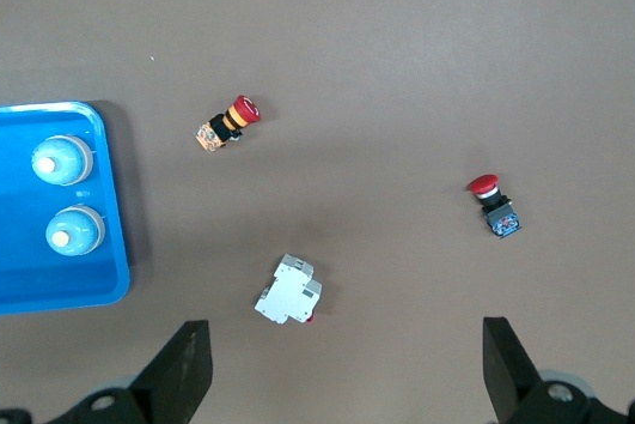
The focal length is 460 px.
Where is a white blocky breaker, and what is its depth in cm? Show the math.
Position in the image: (293, 295)
Endpoints: (278, 322), (308, 263)
Span in the image = √((308 - 278)² + (322 - 263)²) = 66 px
True span ≈ 8.4 cm
Distance = focal length · true span / span in the image = 460 · 8.4 / 66 = 58.5 cm
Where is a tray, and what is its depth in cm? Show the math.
Position in the image: (32, 277)
Endpoints: (45, 103), (62, 308)
Span in the image = √((62 - 45)² + (308 - 103)²) = 206 px
True span ≈ 26.4 cm
Distance = focal length · true span / span in the image = 460 · 26.4 / 206 = 59.0 cm
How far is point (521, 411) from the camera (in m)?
0.100
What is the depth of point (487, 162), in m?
0.611
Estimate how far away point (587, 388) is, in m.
0.663
